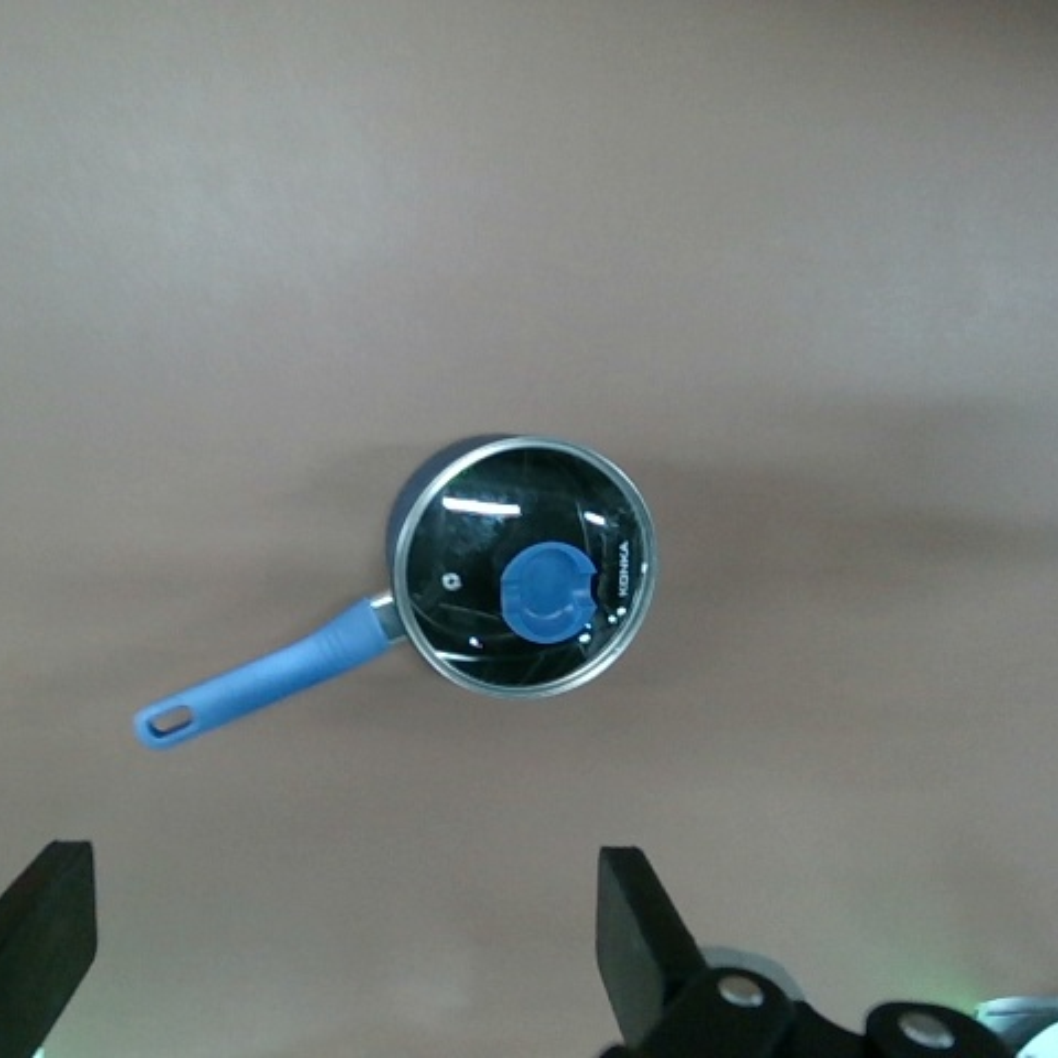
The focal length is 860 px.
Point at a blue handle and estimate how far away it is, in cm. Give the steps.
Location: (349, 640)
Edges: (141, 740), (379, 624)
Apparent span = √((379 − 141)² + (740 − 624)²) = 265 px
Actual span ≈ 16.1 cm
Distance = focal length × actual span / apparent span = 860 × 16.1 / 265 = 52.2 cm
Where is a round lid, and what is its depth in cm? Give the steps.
Location: (525, 545)
Edges: (393, 566), (655, 566)
Apparent span = 655 − 393 = 262 px
Actual span ≈ 17.3 cm
Distance = focal length × actual span / apparent span = 860 × 17.3 / 262 = 56.8 cm
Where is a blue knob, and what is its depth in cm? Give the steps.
Location: (545, 585)
Edges: (548, 543), (548, 642)
Apparent span = 642 − 543 = 99 px
Actual span ≈ 5.9 cm
Distance = focal length × actual span / apparent span = 860 × 5.9 / 99 = 51.3 cm
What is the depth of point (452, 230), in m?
0.576
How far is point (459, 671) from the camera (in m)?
0.552
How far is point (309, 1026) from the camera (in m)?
0.686
